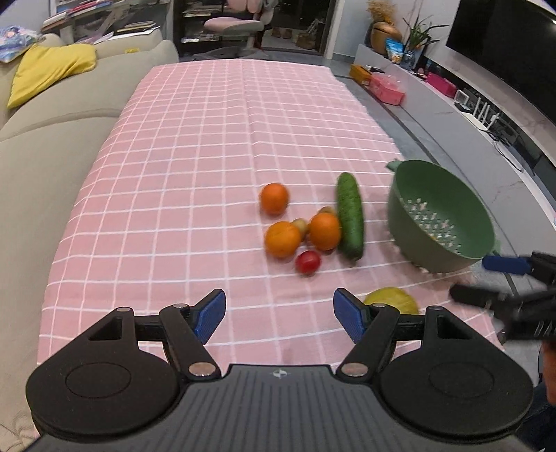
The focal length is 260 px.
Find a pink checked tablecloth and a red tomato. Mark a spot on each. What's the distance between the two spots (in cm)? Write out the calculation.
Pink checked tablecloth: at (208, 138), depth ≈ 45.0 cm
Red tomato: at (308, 262), depth ≈ 29.6 cm
Gap in the image plane ≈ 26.8 cm
Depth gap = 45.0 − 29.6 = 15.4 cm
Total distance = √(gap in the image plane² + depth gap²) = √(26.8² + 15.4²) = 30.9 cm
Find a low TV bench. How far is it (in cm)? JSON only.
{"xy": [431, 106], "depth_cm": 147.6}
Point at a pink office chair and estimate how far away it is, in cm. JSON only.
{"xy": [232, 25], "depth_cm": 148.8}
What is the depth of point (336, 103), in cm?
63.5
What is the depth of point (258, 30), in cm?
163.1
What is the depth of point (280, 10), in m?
2.717
